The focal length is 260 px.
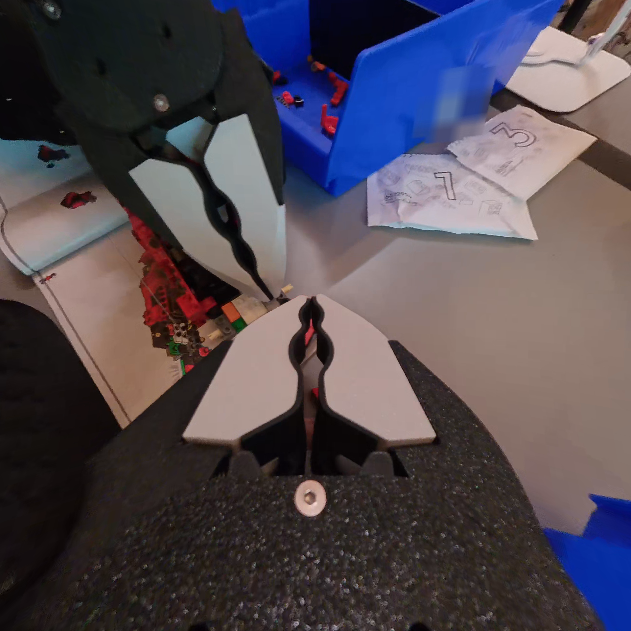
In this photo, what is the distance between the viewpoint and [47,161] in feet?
0.791

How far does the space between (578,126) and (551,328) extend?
0.254m

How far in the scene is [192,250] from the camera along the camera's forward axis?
14.2 cm

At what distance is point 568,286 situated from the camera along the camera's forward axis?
200mm

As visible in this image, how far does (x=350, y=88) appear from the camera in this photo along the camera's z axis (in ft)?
0.478

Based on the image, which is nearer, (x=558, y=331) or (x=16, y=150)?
(x=558, y=331)

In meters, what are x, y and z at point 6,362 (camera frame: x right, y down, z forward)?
(-0.179, 0.028, 0.154)

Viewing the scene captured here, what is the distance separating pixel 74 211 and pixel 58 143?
0.073m

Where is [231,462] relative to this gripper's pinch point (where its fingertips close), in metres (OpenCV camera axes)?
(-0.017, 0.042, -0.085)

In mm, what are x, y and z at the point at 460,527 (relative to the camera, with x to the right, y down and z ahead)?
(25, 37, 46)

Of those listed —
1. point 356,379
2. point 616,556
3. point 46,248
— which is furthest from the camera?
point 46,248

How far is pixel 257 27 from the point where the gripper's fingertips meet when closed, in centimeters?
30.9

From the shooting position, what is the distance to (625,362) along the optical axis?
0.581 feet

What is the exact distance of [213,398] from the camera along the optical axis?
0.074 m

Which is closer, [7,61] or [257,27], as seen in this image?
[7,61]

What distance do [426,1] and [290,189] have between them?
0.301m

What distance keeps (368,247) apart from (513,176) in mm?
151

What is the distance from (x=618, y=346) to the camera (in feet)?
0.596

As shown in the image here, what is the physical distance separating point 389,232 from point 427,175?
7.4 cm

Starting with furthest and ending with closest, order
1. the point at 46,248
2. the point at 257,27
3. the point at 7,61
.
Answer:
the point at 257,27 → the point at 46,248 → the point at 7,61

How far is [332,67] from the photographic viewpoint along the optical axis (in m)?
0.303

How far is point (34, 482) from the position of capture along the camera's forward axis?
13.0 centimetres

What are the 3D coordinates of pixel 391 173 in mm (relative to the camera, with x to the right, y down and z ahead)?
(70, -130, 242)

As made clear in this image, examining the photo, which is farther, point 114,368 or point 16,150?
point 16,150

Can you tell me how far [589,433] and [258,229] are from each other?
8.97 inches

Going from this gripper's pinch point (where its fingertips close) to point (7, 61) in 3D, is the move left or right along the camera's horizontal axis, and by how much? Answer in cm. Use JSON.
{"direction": "left", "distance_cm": 17.7}

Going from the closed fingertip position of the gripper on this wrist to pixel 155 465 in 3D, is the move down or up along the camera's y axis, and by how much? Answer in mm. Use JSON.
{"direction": "down", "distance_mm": 43}
